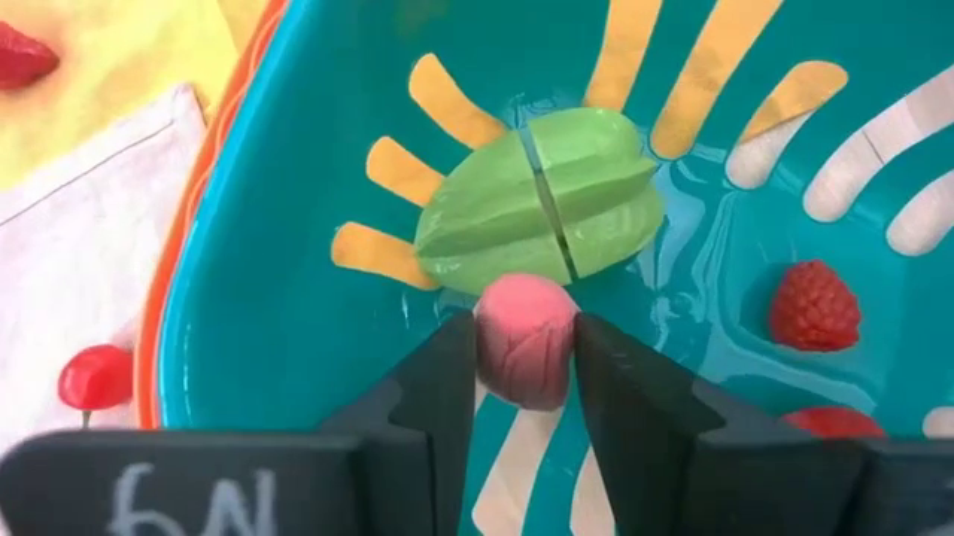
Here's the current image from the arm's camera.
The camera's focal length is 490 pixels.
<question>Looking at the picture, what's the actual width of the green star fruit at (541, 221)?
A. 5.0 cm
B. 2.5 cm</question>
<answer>A.</answer>
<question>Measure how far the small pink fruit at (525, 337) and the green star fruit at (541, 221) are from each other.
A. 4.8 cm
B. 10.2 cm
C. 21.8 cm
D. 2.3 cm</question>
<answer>A.</answer>
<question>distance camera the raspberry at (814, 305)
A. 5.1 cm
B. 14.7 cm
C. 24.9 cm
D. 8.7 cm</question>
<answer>B.</answer>
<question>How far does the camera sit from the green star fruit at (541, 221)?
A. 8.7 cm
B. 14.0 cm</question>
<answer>B.</answer>
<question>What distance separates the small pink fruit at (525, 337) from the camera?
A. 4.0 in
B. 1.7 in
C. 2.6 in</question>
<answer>A.</answer>
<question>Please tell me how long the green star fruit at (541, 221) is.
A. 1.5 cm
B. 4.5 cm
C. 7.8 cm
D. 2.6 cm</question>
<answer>C.</answer>
